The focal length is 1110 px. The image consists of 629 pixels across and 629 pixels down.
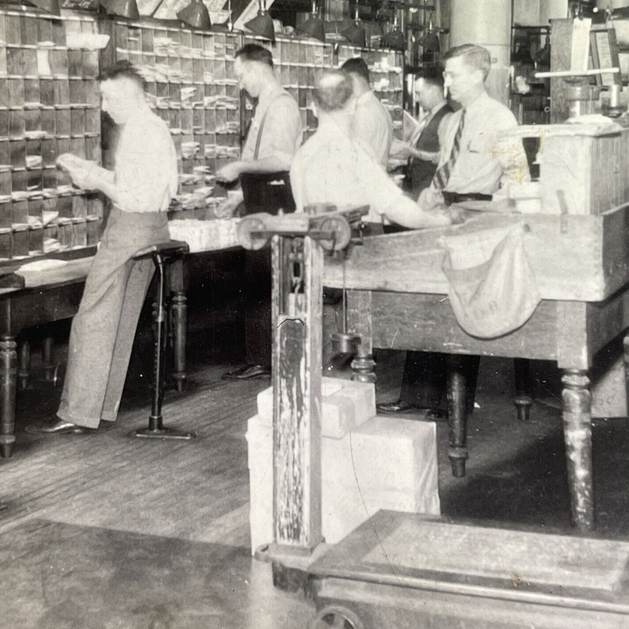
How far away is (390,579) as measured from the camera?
271 cm

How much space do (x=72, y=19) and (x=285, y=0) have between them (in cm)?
376

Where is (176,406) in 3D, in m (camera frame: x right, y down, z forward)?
(-0.70, 0.47, 5.66)

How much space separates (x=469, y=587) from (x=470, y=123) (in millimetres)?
2622

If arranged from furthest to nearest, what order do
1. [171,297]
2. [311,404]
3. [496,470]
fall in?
1. [171,297]
2. [496,470]
3. [311,404]

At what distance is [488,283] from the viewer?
3360mm

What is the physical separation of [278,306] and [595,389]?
97.8 inches

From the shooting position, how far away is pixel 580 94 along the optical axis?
3.93 meters

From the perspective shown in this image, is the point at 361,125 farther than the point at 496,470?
Yes

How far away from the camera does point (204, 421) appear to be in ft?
17.4

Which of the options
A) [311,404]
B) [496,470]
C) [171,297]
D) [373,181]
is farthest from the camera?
[171,297]

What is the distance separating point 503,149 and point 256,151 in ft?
7.28

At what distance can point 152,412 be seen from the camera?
5049 millimetres

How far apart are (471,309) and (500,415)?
2108 millimetres

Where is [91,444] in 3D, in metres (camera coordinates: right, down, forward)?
(-0.99, 0.58, 4.94)

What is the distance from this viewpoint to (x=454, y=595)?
8.79ft

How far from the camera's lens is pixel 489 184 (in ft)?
16.1

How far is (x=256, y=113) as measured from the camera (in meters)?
6.05

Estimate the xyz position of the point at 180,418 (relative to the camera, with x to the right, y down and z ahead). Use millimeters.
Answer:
(-650, 507, 5386)

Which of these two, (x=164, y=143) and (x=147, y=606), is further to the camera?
(x=164, y=143)

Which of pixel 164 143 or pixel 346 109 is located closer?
pixel 346 109

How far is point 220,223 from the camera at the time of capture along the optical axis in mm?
6525

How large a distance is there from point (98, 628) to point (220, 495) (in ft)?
4.01
